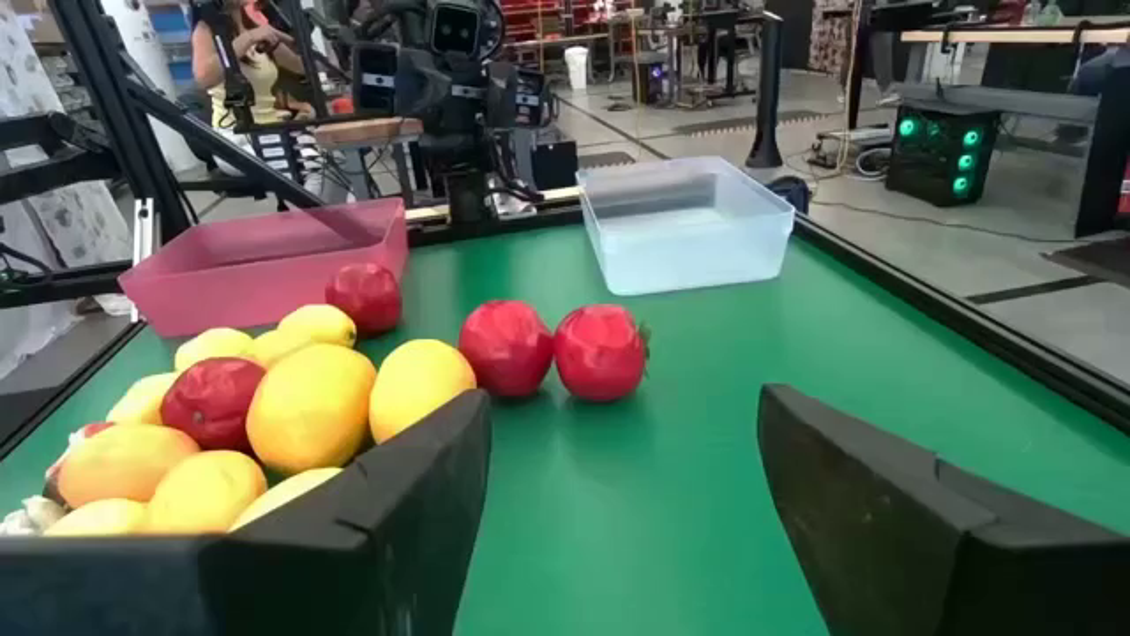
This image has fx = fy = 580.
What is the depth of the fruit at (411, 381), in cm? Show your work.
Real size ≈ 6.3 cm
Opposite edges: (370, 407), (457, 354)
Size in the image = √((457 - 370)² + (407 - 354)²) = 102 px
Depth = focal length × real size / size in the image = 580 × 6.3 / 102 = 35.8 cm
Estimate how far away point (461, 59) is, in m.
0.569
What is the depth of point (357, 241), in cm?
74.3
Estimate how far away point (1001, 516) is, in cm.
6.2
